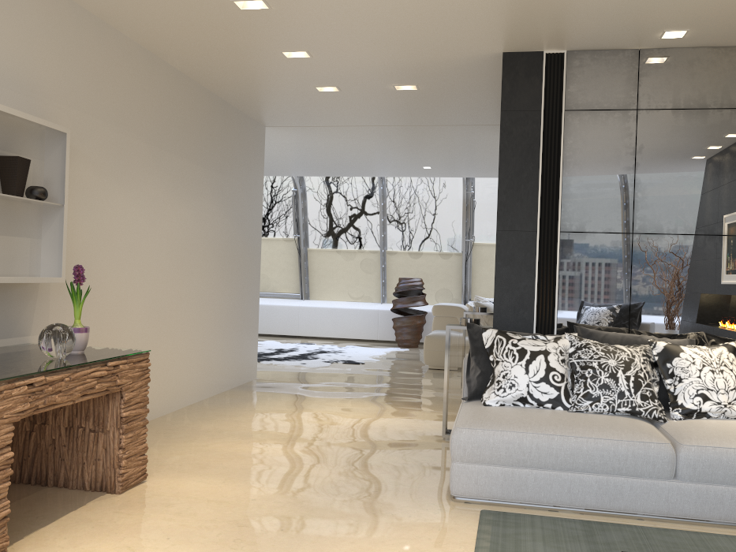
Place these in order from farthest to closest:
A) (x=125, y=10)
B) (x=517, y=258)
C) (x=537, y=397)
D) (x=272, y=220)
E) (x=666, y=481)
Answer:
1. (x=272, y=220)
2. (x=517, y=258)
3. (x=125, y=10)
4. (x=537, y=397)
5. (x=666, y=481)

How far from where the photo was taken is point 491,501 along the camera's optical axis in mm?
3787

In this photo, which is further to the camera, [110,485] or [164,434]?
[164,434]

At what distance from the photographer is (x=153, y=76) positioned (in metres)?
5.47

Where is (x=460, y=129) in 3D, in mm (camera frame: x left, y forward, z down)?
(-1031, 7835, -1636)

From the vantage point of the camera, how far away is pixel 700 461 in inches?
140

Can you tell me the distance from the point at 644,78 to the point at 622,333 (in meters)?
1.81

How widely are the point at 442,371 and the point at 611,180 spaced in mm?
4734

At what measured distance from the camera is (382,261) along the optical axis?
1310 cm

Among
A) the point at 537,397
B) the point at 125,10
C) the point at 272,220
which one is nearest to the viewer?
the point at 537,397

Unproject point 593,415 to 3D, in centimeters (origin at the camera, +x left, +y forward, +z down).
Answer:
(-131, 405, 81)

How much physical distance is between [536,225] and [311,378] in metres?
3.95

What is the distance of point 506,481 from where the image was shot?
3.75 meters

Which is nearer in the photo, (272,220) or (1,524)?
(1,524)

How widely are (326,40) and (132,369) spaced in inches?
106

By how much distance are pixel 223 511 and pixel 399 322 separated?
28.9 feet

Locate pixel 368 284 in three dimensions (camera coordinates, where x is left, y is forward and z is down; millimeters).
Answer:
(1, 13468, 160)

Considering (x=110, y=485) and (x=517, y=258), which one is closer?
(x=110, y=485)

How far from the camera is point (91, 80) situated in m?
4.66

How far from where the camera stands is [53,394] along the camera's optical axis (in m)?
3.14

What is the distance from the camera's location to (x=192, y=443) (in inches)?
193

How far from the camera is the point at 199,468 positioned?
430 cm

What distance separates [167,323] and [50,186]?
2.05 m
